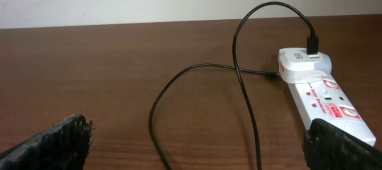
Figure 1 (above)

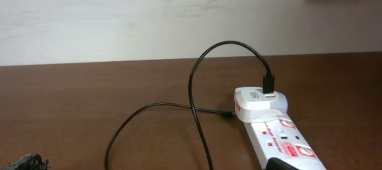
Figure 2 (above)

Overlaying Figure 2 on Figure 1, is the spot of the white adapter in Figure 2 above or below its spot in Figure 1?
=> Below.
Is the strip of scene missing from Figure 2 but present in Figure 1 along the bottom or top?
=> Bottom.
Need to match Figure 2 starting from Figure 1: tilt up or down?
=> Up.
